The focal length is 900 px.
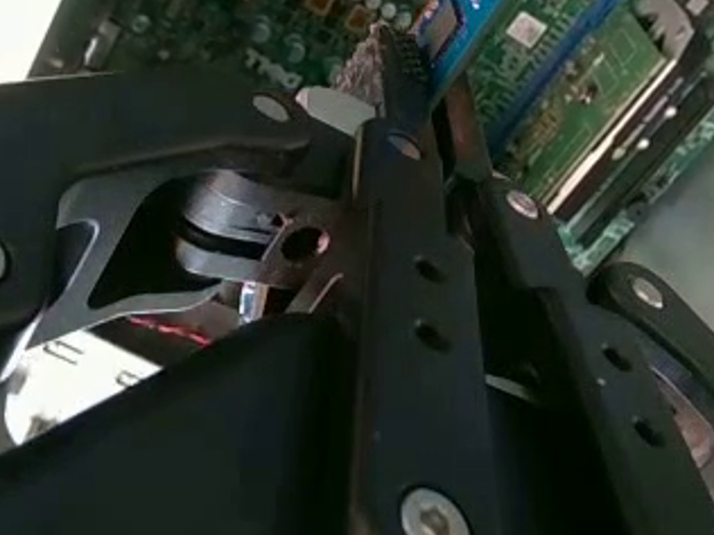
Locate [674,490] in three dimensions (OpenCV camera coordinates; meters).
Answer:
(0.029, 0.020, 0.084)

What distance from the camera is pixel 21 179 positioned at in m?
0.085

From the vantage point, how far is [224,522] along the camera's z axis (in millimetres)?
69

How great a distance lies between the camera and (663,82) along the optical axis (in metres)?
0.294

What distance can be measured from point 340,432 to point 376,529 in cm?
1.3

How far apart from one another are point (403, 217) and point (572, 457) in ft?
0.110

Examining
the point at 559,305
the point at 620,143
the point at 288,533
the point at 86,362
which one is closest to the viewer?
the point at 288,533

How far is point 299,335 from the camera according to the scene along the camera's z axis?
0.090 m

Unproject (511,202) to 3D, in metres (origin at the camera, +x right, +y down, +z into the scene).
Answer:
(0.023, -0.010, 0.131)

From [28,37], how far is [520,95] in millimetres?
216

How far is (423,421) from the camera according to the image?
7.7 cm

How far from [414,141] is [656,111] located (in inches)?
7.73

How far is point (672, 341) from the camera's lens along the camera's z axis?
0.377ft

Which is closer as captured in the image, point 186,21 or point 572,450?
point 572,450

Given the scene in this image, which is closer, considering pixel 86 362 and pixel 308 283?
pixel 308 283

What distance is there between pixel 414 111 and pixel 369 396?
7.7 cm

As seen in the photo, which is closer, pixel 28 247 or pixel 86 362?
pixel 28 247

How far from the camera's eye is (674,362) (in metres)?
0.114

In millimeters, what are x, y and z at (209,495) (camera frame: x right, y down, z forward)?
(-11, 17, 71)

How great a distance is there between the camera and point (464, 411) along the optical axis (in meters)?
0.081

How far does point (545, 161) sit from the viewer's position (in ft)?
1.087

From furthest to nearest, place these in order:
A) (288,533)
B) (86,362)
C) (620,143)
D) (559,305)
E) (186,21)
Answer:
(186,21) → (620,143) → (86,362) → (559,305) → (288,533)

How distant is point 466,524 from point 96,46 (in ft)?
1.125
